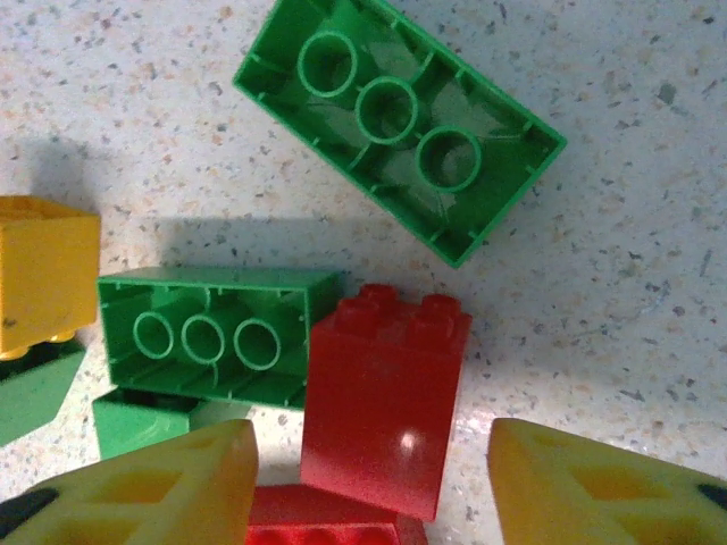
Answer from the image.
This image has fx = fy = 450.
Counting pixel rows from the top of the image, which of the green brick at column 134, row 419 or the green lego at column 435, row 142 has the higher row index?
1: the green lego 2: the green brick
2: the green brick
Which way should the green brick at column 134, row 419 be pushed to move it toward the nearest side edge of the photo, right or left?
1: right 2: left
2: left
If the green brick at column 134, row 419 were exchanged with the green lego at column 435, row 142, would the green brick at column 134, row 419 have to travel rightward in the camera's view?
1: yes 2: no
1: yes
